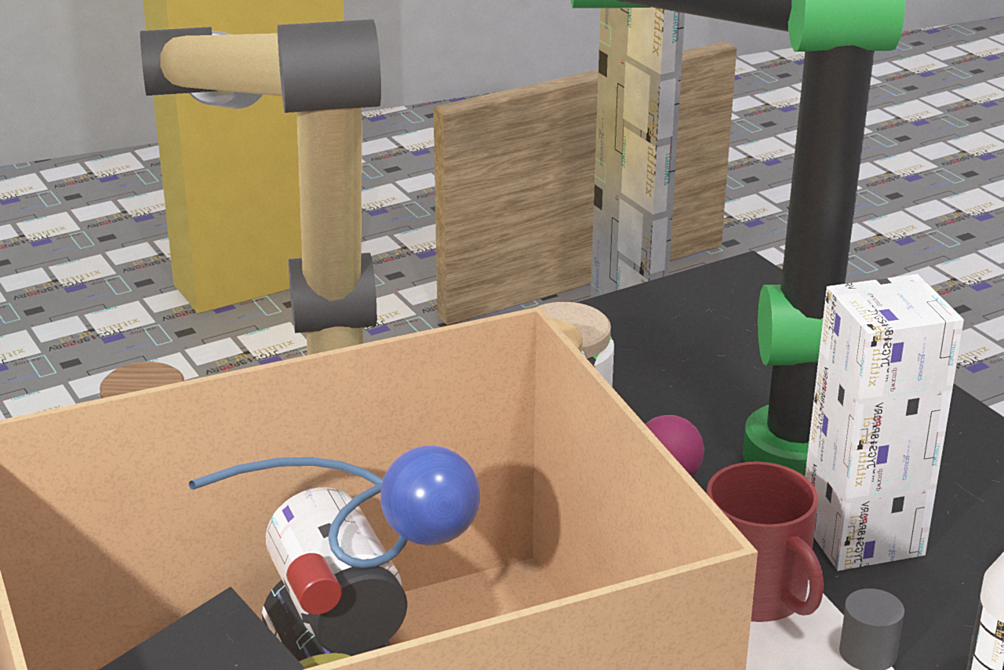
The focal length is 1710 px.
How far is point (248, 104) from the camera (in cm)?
175.3
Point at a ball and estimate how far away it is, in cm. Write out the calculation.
Pixel: (430, 495)
Opposite edges: (380, 495), (479, 495)
Span in the image = 479 - 380 = 99 px
Physical span: about 6.3 cm
Depth = focal length * physical span / span in the image = 1710 * 6.3 / 99 = 108.8 cm
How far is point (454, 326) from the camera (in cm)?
117.6
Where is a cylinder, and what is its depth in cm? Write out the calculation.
Pixel: (314, 583)
Opposite edges: (299, 555), (328, 610)
Span in the image = sqrt((328 - 299)^2 + (610 - 555)^2) = 62 px
Physical span: about 3.8 cm
Depth = focal length * physical span / span in the image = 1710 * 3.8 / 62 = 104.8 cm
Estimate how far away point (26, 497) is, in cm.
110.3
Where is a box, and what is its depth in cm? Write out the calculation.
Pixel: (880, 417)
Opposite edges: (865, 565), (898, 277)
Span in the image = sqrt((898 - 865)^2 + (565 - 277)^2) = 290 px
Physical span: about 22.2 cm
Depth = focal length * physical span / span in the image = 1710 * 22.2 / 290 = 130.9 cm
